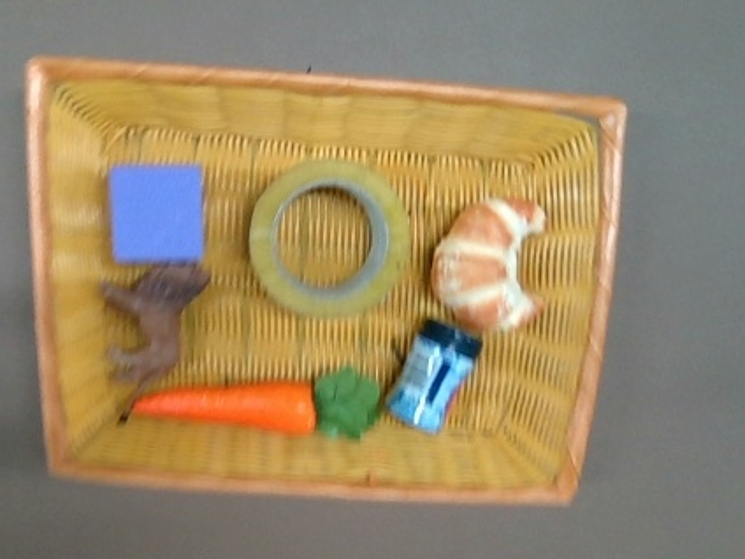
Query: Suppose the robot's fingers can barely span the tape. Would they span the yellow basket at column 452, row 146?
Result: No.
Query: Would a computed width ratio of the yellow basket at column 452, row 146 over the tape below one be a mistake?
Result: Yes.
